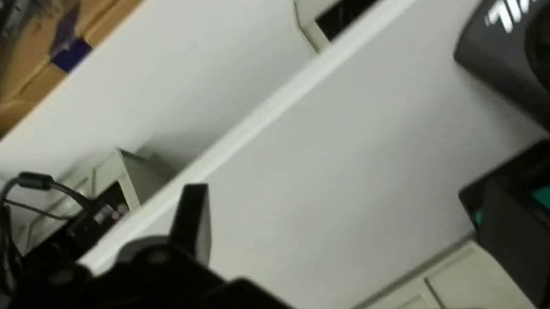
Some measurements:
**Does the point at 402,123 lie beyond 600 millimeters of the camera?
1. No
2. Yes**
1.

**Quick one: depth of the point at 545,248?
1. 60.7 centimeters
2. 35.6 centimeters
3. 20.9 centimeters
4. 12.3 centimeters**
4.

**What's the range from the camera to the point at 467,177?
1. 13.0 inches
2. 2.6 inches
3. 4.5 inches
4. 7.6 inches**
1.

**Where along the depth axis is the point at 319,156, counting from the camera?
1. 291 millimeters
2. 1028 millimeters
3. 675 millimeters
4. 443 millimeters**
1.

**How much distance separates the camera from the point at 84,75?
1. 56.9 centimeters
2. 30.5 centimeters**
1.

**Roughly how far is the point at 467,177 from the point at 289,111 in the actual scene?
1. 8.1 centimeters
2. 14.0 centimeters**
2.

